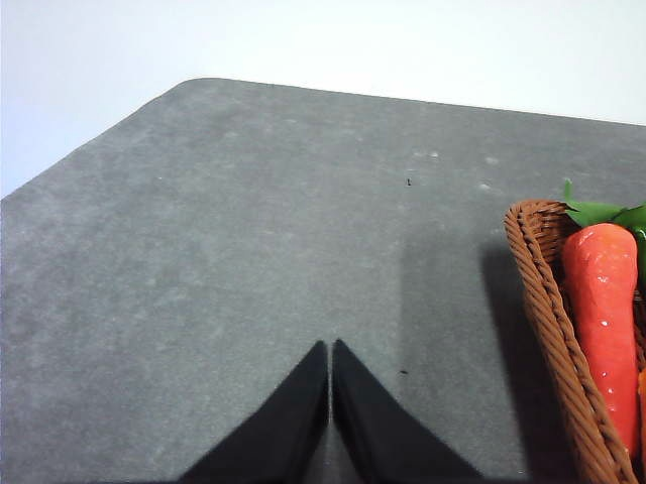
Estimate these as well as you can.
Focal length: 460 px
Comparing the spot at pixel column 408, row 388 and the spot at pixel column 244, row 202, the more distant object is the spot at pixel column 244, row 202.
Comparing how far the spot at pixel column 95, row 166 and the red vegetable seen at column 604, row 303 are from the camera, the farther is the spot at pixel column 95, row 166.
Judging by eye, the brown wicker basket seen at column 550, row 313 is 22.6 cm from the camera.
Between the spot at pixel column 126, row 103 and the spot at pixel column 549, row 406, the nearer to the camera turns out to be the spot at pixel column 549, row 406.
The spot at pixel column 59, row 38 appears at a camera distance of 74.2 cm.
Straight-line distance, the brown wicker basket seen at column 550, row 313 to the spot at pixel column 126, row 103: 77.2 cm.
From the red vegetable seen at column 604, row 303 to the spot at pixel column 408, row 388 it is 11.9 cm.
The distance between the camera and the spot at pixel column 17, row 383 comes out to 24.7 cm.
